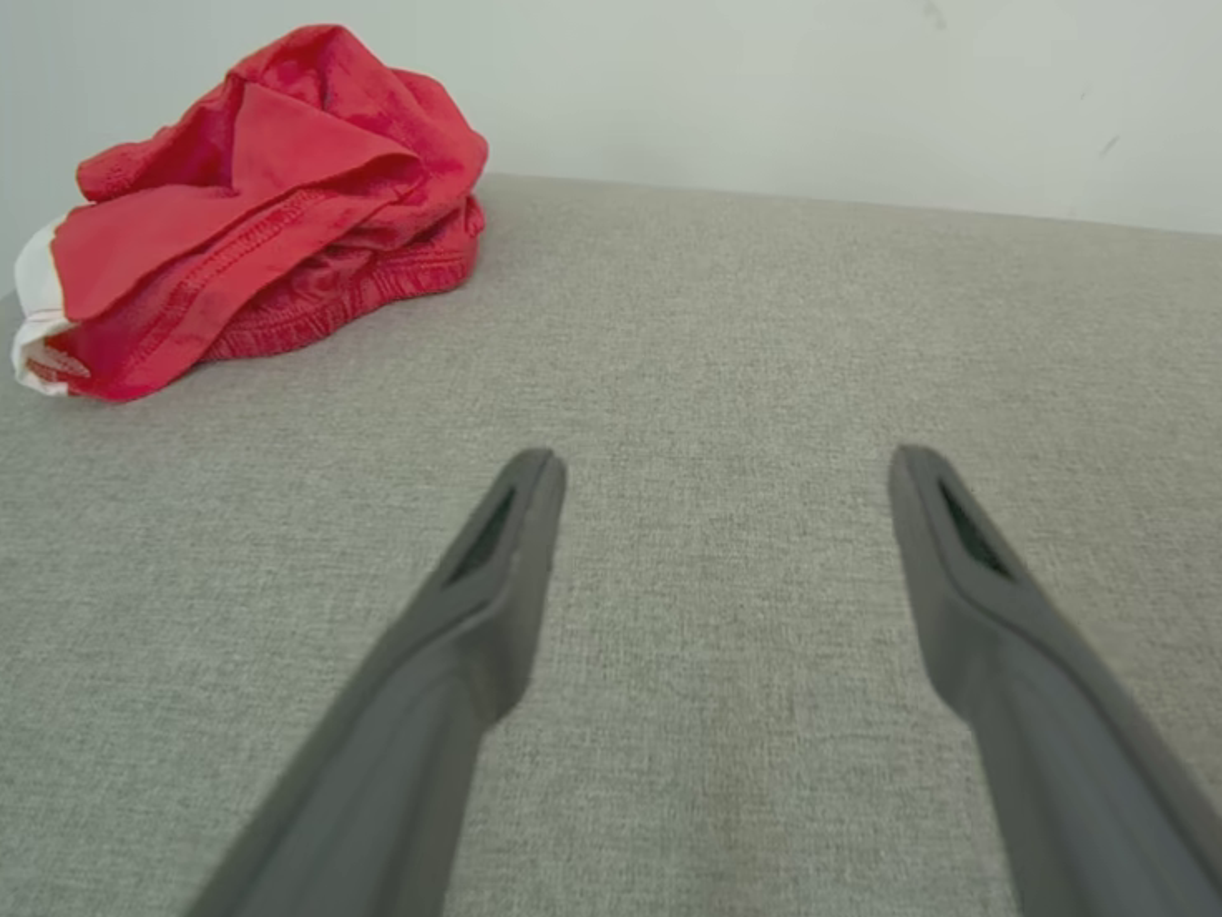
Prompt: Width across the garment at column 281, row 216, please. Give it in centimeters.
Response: 16.1

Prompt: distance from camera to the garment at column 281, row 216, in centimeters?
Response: 27.0

